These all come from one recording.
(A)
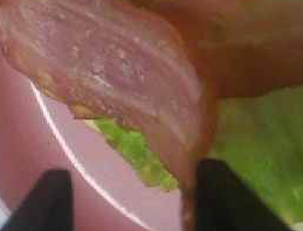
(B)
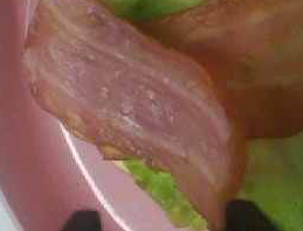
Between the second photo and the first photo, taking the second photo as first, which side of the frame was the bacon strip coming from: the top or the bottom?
the bottom
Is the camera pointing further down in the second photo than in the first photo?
no
